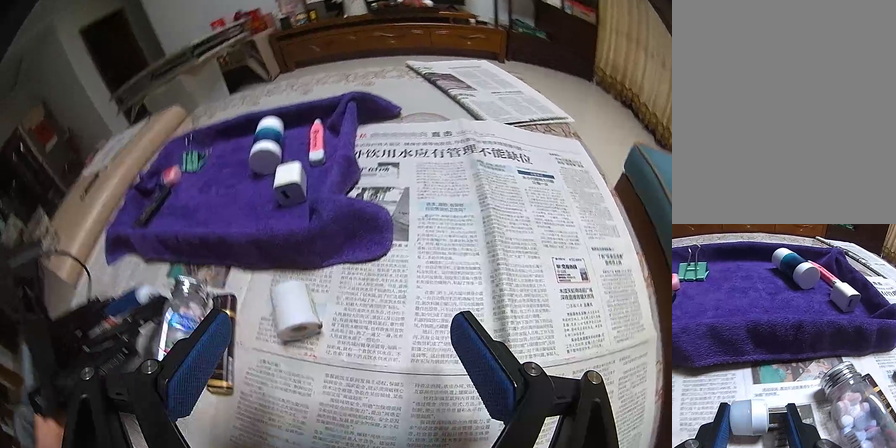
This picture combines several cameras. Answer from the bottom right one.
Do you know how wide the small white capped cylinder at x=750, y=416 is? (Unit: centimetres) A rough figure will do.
In reality, the small white capped cylinder at x=750, y=416 is 2 cm wide.
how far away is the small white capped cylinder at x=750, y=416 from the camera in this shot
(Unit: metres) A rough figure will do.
From the viewpoint of this photo, the small white capped cylinder at x=750, y=416 is 0.11 m away.
